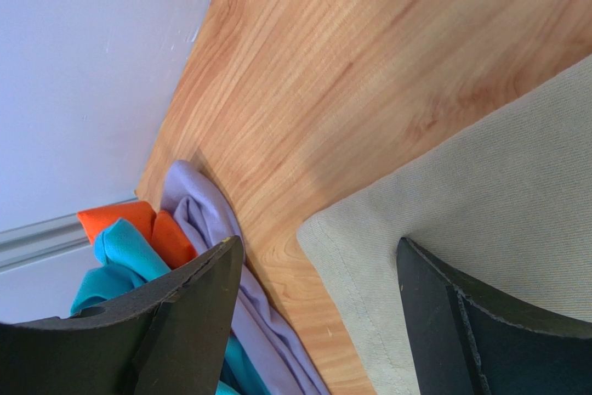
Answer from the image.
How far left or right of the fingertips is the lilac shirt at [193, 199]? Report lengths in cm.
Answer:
About 9.0 centimeters left.
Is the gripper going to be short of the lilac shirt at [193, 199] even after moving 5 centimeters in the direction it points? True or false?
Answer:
True.
